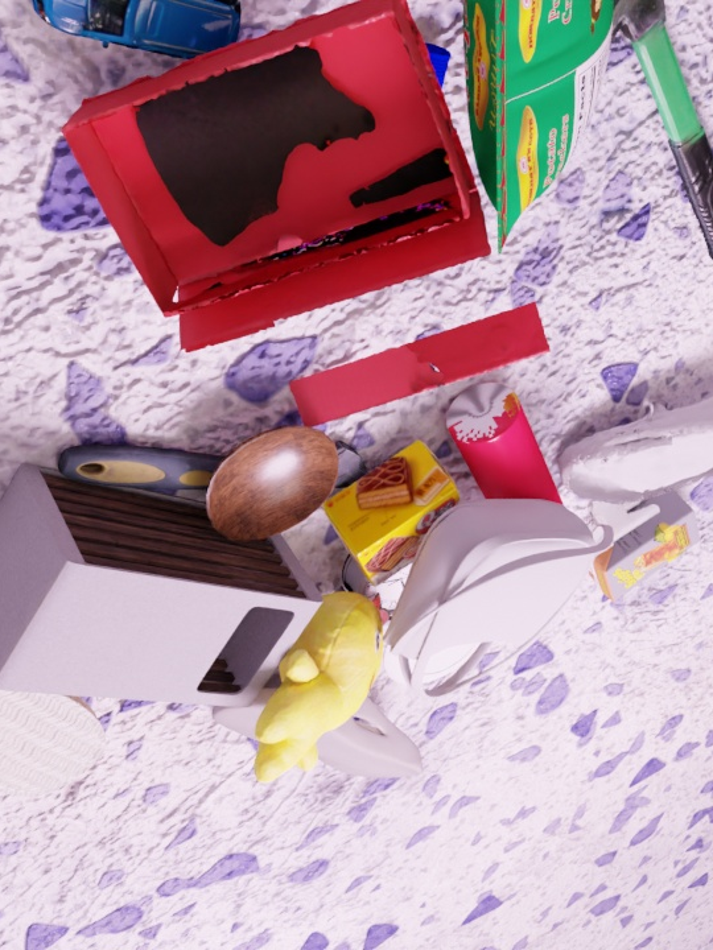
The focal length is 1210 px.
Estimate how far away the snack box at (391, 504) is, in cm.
106.6
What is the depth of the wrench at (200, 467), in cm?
96.6
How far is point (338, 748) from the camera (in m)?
1.155
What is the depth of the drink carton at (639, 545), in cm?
133.8
